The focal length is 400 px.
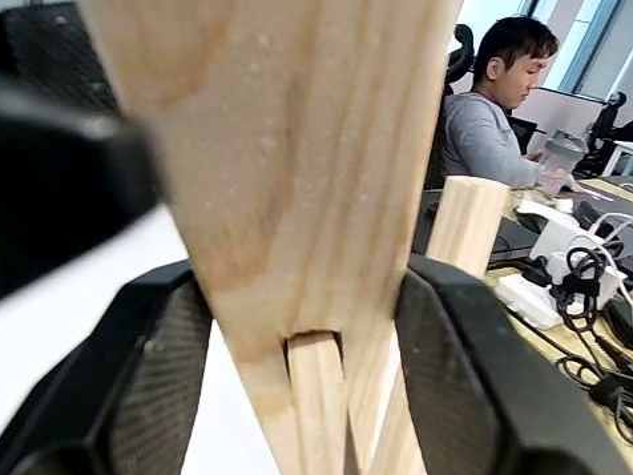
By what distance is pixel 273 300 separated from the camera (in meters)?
0.083

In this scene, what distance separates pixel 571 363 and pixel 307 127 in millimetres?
551

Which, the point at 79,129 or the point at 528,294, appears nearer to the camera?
the point at 79,129

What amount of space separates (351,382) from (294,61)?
0.260 ft

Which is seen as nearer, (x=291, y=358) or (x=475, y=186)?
(x=291, y=358)

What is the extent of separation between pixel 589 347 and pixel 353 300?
56.4 cm

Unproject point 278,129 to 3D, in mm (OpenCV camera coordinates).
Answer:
(-6, -16, 60)

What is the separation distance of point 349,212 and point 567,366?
52.9 cm

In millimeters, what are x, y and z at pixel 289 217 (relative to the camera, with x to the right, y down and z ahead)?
(-5, -3, 69)

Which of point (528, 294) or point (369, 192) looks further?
point (528, 294)

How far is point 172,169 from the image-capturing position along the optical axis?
6.1cm

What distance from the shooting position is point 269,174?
0.064 meters

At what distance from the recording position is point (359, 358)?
0.098 meters

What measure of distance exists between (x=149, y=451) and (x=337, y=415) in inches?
1.53

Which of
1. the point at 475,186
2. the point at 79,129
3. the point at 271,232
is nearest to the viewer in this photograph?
the point at 79,129

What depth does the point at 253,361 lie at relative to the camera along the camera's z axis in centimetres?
9.4

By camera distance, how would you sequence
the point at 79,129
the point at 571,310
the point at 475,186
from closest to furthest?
the point at 79,129 → the point at 475,186 → the point at 571,310

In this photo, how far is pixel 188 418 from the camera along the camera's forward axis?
79mm

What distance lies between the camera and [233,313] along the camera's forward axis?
8.4 cm

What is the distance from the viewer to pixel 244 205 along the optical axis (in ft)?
0.219

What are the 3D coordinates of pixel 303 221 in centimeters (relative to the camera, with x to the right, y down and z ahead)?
(-0.2, -0.3, 7.0)

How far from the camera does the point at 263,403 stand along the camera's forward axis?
0.107m
